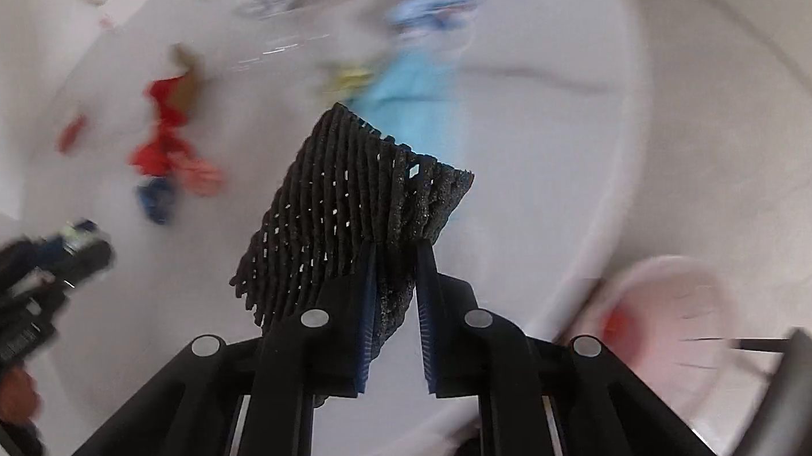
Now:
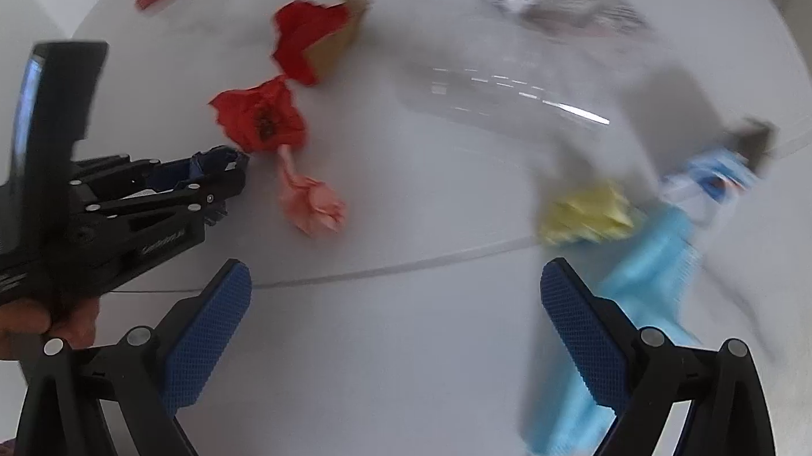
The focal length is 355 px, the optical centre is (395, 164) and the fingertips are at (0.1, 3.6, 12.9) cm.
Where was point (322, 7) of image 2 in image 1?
[175, 78]
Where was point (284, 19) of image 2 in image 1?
[154, 94]
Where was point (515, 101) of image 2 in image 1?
[285, 59]
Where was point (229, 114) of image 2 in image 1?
[145, 158]
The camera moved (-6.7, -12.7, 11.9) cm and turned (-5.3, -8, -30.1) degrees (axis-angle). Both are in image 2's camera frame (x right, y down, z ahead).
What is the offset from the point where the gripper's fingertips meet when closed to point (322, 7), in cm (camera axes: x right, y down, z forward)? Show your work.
Same point in image 1: (175, 78)
Lens distortion: too large to triangulate
Depth by eye ≈ 23.7 cm
Right of the camera ≈ -5.3 cm
Down from the camera ≈ -11.5 cm
From the fingertips = (right, down, depth) − fingertips = (-5.3, -11.5, 23.7) − (0.1, 3.6, 12.9) = (-5.4, -15.1, 10.8) cm
Would closing now pinch that exact spot? no
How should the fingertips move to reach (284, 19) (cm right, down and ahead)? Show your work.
Same point in image 1: (154, 94)
Lens distortion: too large to triangulate
Depth by eye ≈ 23.3 cm
Right of the camera ≈ -8.0 cm
Down from the camera ≈ -10.6 cm
From the fingertips = (right, down, depth) − fingertips = (-8.0, -10.6, 23.3) − (0.1, 3.6, 12.9) = (-8.1, -14.2, 10.4) cm
Would closing now pinch that exact spot? no
